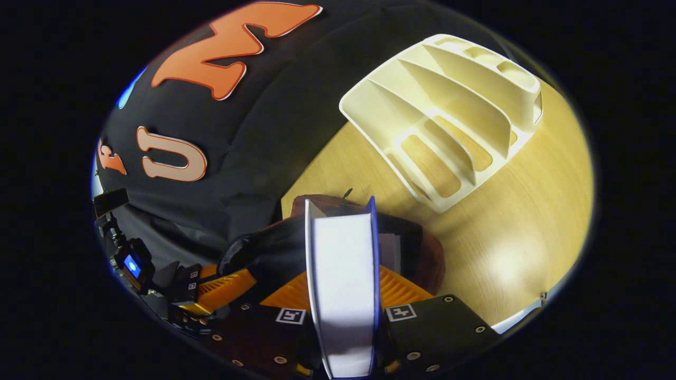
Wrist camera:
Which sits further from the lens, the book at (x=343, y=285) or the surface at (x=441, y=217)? surface at (x=441, y=217)
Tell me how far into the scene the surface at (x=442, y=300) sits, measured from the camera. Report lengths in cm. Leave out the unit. 6.3
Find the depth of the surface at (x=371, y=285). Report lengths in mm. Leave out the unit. 79
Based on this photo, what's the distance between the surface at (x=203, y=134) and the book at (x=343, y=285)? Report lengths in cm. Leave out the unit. 50.0
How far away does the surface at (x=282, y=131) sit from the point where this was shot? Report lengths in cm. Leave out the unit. 44.4
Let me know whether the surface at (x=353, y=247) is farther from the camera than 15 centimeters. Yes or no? no
